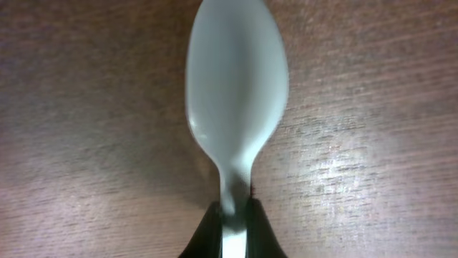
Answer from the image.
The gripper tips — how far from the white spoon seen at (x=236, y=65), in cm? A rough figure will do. About 6 centimeters.
